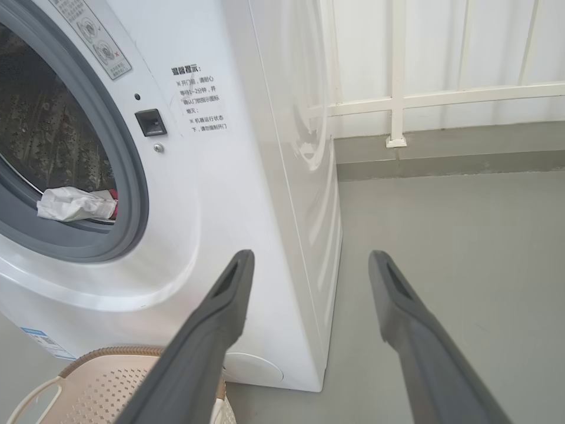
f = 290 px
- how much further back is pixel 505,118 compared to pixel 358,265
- Close to 36.0 cm.
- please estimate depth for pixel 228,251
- Its depth is about 30.5 cm.
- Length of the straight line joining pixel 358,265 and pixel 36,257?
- Approximately 63.1 cm.
